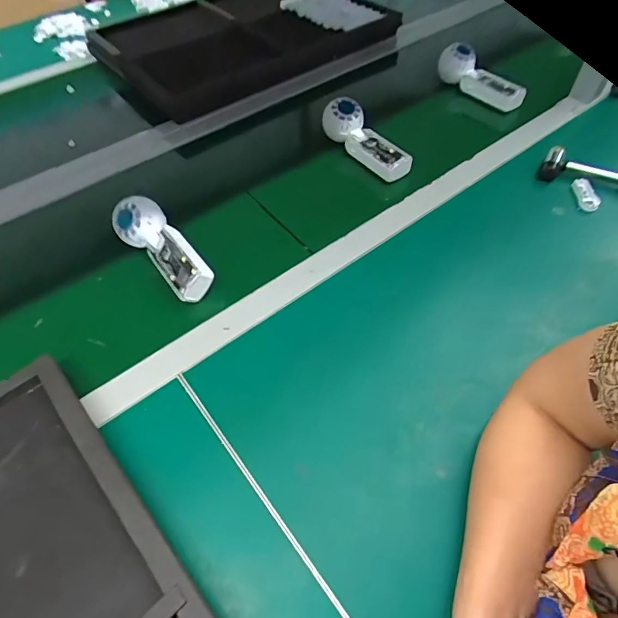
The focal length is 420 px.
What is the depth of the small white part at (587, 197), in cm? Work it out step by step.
Endpoints: (580, 178), (592, 212)
Physical size ≈ 5.1 cm
Apparent size = √((592 − 580)² + (212 − 178)²) = 36 px
Distance = focal length × physical size / apparent size = 420 × 5.1 / 36 = 59.5 cm
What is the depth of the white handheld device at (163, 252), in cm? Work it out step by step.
Endpoints: (119, 201), (207, 292)
Physical size ≈ 15.7 cm
Apparent size = √((207 − 119)² + (292 − 201)²) = 127 px
Distance = focal length × physical size / apparent size = 420 × 15.7 / 127 = 51.9 cm
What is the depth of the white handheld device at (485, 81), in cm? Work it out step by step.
Endpoints: (440, 54), (523, 101)
Physical size ≈ 17.3 cm
Apparent size = √((523 − 440)² + (101 − 54)²) = 95 px
Distance = focal length × physical size / apparent size = 420 × 17.3 / 95 = 76.5 cm
